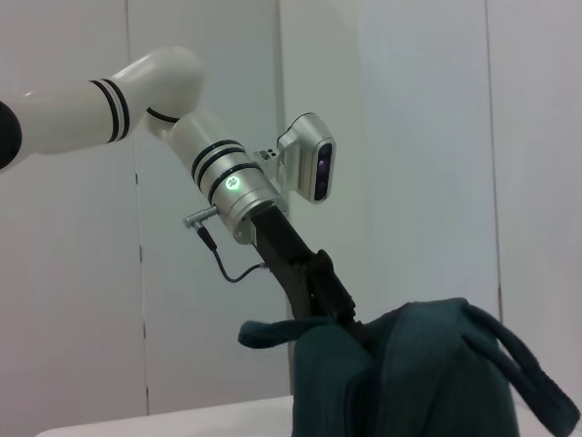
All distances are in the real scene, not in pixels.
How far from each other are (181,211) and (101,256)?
216mm

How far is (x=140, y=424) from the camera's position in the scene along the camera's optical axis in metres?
0.72

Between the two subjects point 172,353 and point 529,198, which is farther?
point 172,353

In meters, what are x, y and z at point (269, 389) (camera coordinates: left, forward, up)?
(0.055, 1.510, -0.434)

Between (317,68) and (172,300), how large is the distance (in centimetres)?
66.5

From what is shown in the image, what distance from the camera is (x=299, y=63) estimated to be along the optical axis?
131.8 cm

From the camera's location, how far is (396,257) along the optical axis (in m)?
0.95

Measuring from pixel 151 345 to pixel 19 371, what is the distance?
306 mm

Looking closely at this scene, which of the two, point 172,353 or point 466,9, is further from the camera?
point 172,353

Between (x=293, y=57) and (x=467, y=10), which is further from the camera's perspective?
(x=293, y=57)

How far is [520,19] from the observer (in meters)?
0.66

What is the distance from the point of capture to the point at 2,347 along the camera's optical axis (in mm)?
1406

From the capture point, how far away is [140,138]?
1.44 m

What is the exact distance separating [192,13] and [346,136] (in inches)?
23.73

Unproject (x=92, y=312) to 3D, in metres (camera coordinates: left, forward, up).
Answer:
(0.476, 1.438, -0.227)

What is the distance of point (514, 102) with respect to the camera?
680 mm

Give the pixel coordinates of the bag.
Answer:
(435, 386)

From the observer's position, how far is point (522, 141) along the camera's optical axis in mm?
672
